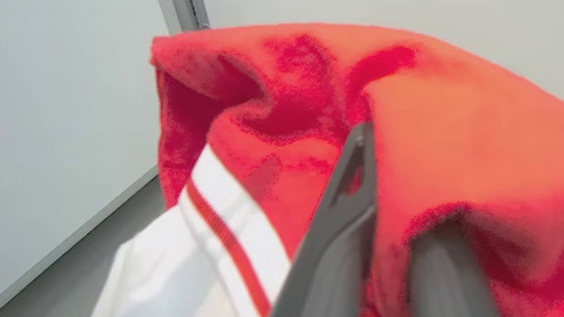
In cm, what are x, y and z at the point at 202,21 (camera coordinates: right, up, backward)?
(-14.9, 26.2, -89.8)

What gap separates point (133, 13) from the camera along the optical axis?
72.2 centimetres

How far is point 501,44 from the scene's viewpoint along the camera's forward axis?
23.64 inches

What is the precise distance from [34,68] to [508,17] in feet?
2.035

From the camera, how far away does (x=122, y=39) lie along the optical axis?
0.719 m

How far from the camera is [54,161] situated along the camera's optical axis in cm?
69.4

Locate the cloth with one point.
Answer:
[538,167]

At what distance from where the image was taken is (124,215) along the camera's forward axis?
89.1 centimetres

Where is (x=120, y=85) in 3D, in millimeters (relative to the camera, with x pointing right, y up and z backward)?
(-239, 112, -743)

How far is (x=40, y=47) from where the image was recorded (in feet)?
2.065

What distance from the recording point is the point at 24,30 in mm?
607

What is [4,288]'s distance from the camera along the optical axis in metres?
0.687
